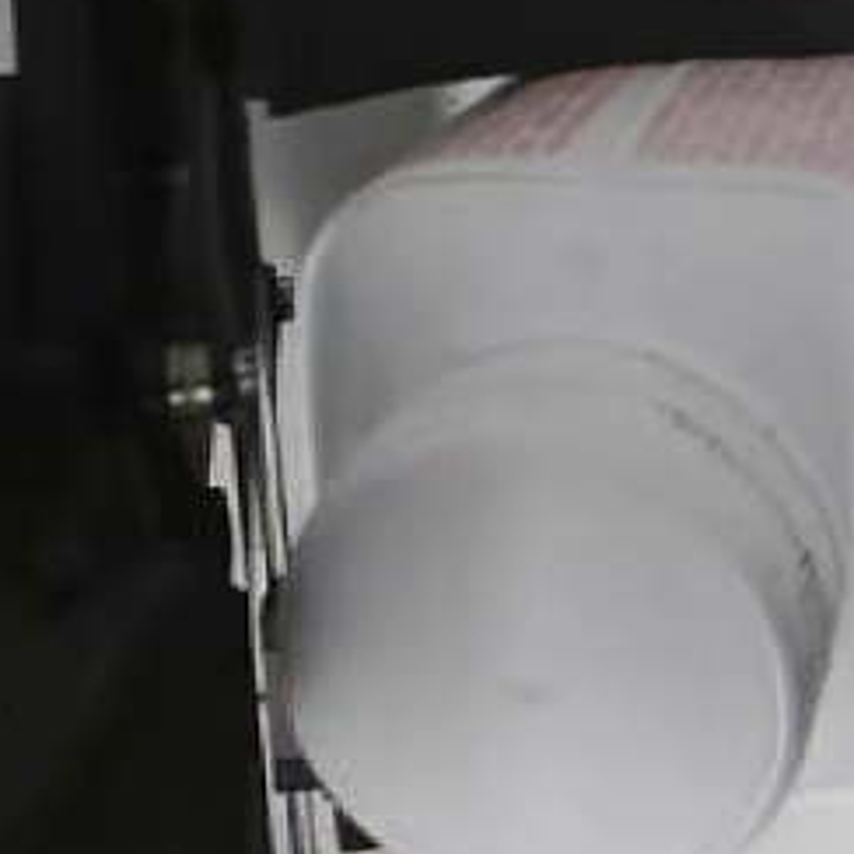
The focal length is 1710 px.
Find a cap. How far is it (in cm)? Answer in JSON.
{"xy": [551, 684], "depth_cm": 10.9}
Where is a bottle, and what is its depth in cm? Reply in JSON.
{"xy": [652, 337], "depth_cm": 11.8}
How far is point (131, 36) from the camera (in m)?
0.155
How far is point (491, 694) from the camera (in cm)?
11.0
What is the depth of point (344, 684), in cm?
11.3
